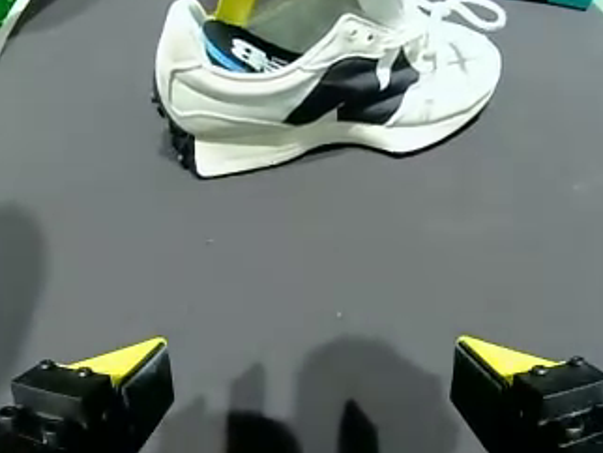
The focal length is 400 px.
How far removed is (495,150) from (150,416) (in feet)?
1.083

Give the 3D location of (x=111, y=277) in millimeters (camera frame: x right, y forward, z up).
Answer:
(-133, 254, -37)

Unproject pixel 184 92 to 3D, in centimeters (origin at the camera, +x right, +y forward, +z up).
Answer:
(-7.4, 23.3, 8.4)

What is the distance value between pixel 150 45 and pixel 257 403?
0.355 metres

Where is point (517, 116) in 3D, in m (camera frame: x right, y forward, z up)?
(0.213, 0.339, 0.106)

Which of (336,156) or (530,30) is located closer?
(336,156)

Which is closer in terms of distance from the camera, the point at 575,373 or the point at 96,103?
the point at 575,373

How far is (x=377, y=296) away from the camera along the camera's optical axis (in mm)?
256

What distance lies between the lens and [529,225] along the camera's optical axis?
0.284 metres

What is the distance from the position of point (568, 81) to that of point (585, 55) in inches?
4.02

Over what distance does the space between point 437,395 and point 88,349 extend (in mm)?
229

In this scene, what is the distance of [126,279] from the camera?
10.01 inches

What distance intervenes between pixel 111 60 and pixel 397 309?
36.2 centimetres

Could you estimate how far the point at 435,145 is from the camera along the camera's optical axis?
0.316 metres

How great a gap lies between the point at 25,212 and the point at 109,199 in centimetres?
8.3

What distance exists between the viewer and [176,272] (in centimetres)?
25.8

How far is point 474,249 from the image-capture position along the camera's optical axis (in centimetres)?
27.3

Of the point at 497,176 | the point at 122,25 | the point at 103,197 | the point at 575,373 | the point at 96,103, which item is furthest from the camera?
the point at 122,25

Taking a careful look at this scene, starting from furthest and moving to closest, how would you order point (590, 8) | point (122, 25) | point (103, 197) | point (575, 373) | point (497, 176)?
point (590, 8) > point (122, 25) > point (497, 176) > point (103, 197) > point (575, 373)

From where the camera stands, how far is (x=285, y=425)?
0.711 feet

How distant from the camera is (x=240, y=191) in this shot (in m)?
0.289

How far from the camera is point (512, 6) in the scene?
1.461 ft

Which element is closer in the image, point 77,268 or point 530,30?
point 77,268
